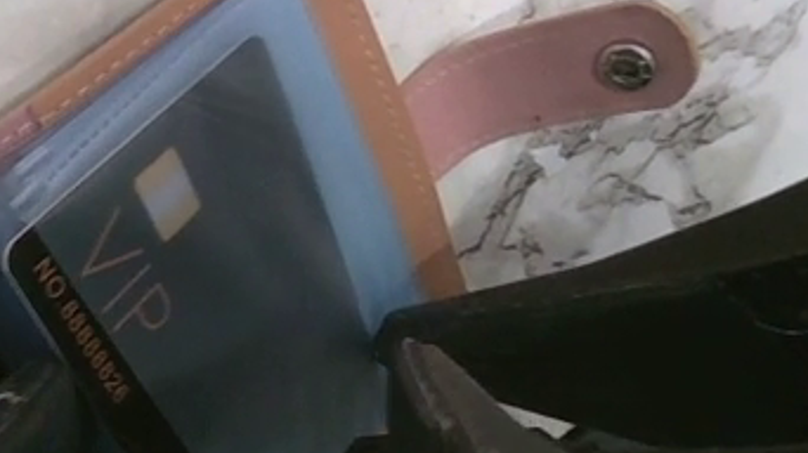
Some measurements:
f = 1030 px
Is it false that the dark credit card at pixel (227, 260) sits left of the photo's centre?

no

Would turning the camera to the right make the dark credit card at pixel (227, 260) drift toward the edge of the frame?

yes

